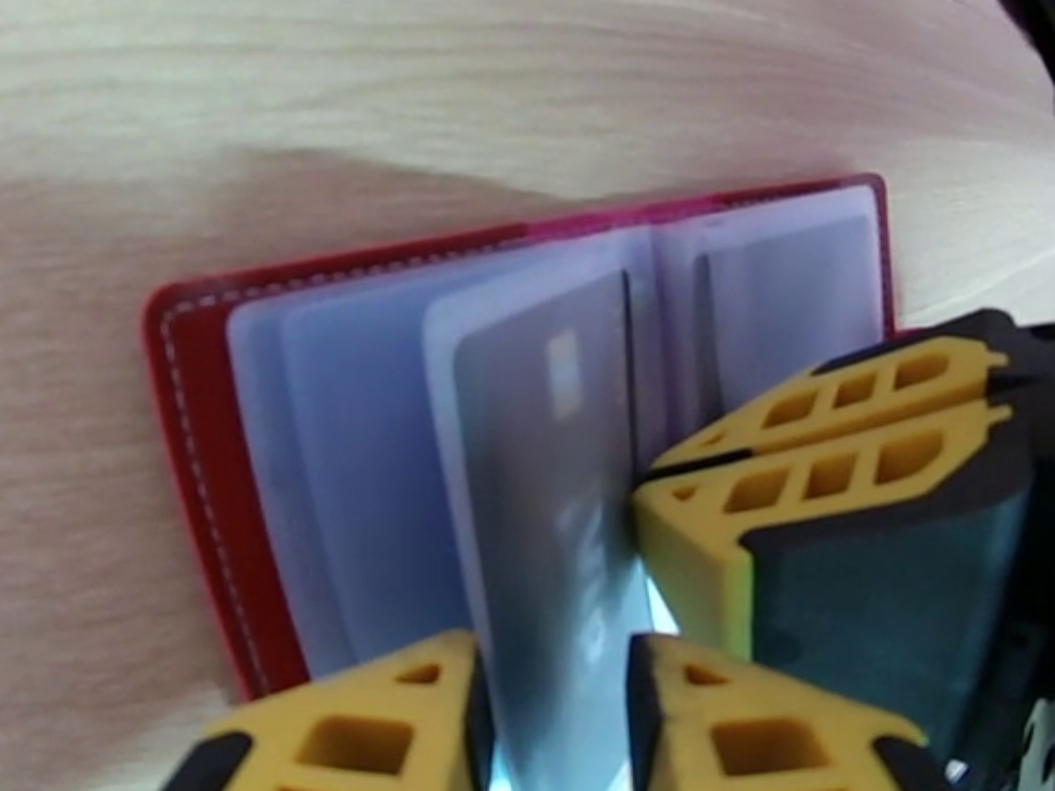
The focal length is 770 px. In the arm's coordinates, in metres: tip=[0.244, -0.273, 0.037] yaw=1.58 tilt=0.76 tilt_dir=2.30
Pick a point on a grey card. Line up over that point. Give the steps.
Grey card: at (544, 517)
Going straight down, the gripper lands at: (523, 633)
Error right in the image ≈ 0.005 m
Error up in the image ≈ 0.016 m
Image right, in the arm's axes = (cos(yaw), sin(yaw)) = (cos(1.58), sin(1.58)) = (-0.009, 1.000)
Image up, in the arm's axes = (-sin(yaw), cos(yaw)) = (-1.000, -0.009)
Move = error right × image right + error up × image up = 0.005 × (-0.009, 1.000) + 0.016 × (-1.000, -0.009) = (-0.016, 0.005) m
New position = tip + move = (0.244, -0.273) + (-0.016, 0.005) = (0.228, -0.268) m
Length of the move = √((-0.016)² + 0.005²) = 0.017 m
Lined up before the move (within 0.02 m)? 0.017 < 0.02, so yes
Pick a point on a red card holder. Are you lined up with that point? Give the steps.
Red card holder: at (199, 446)
Going straight down, the gripper lands at: (523, 633)
Error right in the image ≈ -0.040 m
Error up in the image ≈ 0.028 m
Image right, in the arm's axes = (cos(yaw), sin(yaw)) = (cos(1.58), sin(1.58)) = (-0.009, 1.000)
Image up, in the arm's axes = (-sin(yaw), cos(yaw)) = (-1.000, -0.009)
Move = error right × image right + error up × image up = -0.040 × (-0.009, 1.000) + 0.028 × (-1.000, -0.009) = (-0.028, -0.040) m
New position = tip + move = (0.244, -0.273) + (-0.028, -0.040) = (0.216, -0.313) m
Length of the move = √((-0.028)² + (-0.040)²) = 0.049 m
Lined up (within 0.02 m)? 0.049 ≥ 0.02, so no
